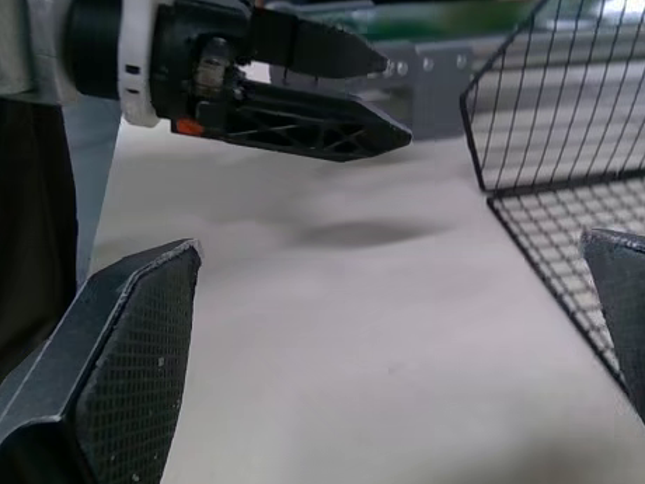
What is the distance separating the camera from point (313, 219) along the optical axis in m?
0.315

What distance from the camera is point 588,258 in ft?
0.339

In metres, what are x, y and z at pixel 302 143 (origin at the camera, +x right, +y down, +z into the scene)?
(-0.009, -0.043, 0.242)

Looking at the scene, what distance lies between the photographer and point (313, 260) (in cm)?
28.9

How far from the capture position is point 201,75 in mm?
224

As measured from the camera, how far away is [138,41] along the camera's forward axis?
218mm

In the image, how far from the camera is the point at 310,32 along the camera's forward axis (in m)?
0.278

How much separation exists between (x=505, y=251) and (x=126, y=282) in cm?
24.6

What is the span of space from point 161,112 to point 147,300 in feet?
0.582

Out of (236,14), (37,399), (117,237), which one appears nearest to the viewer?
(37,399)

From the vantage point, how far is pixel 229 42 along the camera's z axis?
0.225m

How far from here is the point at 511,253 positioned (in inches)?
11.38

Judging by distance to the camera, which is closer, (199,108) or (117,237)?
(199,108)

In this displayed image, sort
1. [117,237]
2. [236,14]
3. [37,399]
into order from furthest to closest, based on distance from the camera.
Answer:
1. [117,237]
2. [236,14]
3. [37,399]

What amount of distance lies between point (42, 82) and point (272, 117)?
0.314ft

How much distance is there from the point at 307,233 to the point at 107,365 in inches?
9.58

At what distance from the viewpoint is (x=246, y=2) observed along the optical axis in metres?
0.236

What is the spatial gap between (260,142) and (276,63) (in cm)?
6.5

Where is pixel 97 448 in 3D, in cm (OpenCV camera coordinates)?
(-2.5, 2.3, 6.2)

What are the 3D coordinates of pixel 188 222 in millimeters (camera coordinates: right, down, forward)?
(-77, -12, 321)

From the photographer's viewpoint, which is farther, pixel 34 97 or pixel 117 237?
pixel 117 237
